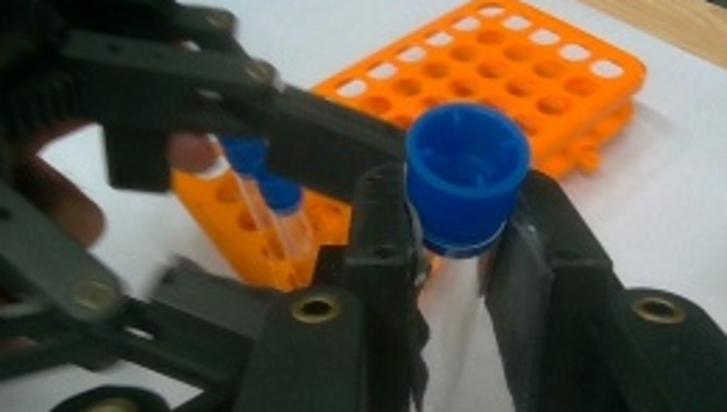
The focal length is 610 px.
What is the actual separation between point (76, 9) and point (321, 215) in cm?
14.7

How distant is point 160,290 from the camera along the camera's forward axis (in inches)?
3.91

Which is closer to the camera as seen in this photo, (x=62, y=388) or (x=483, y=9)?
(x=62, y=388)

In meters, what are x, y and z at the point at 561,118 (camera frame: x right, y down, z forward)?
(0.102, -0.045, 0.305)

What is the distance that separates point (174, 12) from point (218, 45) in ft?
0.048

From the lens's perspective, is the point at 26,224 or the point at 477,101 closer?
the point at 26,224

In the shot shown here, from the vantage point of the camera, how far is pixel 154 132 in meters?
0.177

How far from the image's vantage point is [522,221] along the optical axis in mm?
76

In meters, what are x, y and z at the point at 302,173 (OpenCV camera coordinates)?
(-0.015, -0.008, 0.156)

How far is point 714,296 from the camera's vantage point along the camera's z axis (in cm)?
28.2

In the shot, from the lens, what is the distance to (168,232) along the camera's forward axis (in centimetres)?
35.3

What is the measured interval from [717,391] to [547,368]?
24mm

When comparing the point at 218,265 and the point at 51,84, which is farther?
the point at 218,265

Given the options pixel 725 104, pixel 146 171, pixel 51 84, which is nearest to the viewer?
pixel 51 84

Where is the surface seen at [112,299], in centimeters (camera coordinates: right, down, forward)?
(-4.1, 1.5, 10.1)

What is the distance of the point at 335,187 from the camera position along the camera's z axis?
157mm

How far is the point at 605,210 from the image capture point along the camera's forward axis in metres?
0.324

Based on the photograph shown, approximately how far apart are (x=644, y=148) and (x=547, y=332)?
31.4cm

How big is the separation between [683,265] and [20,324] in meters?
0.291

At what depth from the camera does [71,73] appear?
5.76 inches

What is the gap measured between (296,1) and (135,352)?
44.3 centimetres

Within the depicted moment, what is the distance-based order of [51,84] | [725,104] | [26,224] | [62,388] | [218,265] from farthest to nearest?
[725,104] > [218,265] > [62,388] > [51,84] > [26,224]

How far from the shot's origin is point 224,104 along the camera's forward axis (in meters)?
0.150
